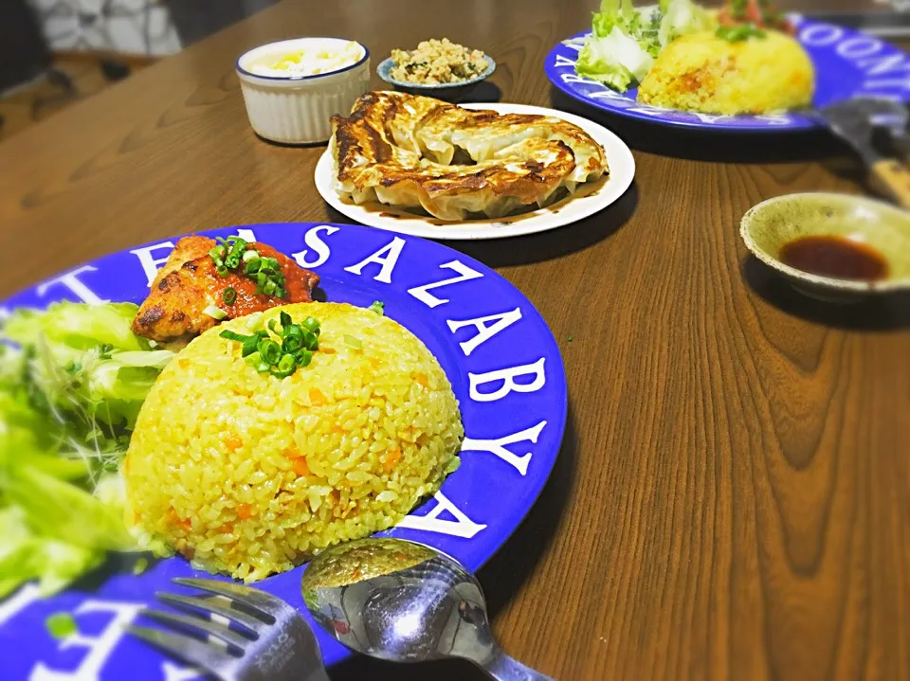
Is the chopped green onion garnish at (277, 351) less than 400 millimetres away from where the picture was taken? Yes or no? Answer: yes
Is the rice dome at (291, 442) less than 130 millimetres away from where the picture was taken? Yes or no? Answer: no
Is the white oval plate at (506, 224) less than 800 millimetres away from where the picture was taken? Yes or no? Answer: yes
